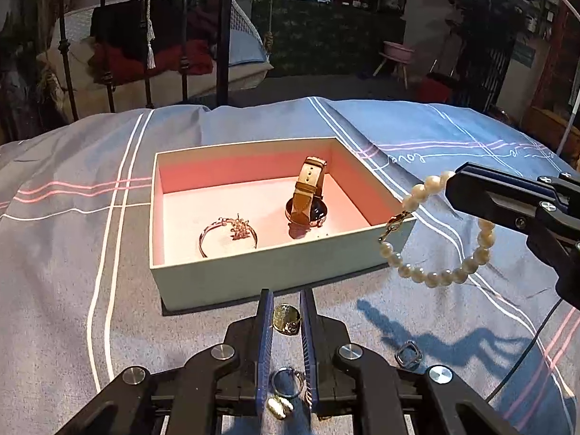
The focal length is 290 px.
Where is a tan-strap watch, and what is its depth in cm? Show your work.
Pixel: (308, 201)
Edge pixels: (306, 158), (306, 226)
Size in the image = 226 − 158 = 68 px
Physical size ≈ 6.0 cm
Distance from the camera = focal length × physical size ÷ size in the image = 290 × 6.0 ÷ 68 = 25.6 cm
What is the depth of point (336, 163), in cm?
32.5
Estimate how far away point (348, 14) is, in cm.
219.9
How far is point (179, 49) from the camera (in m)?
1.144
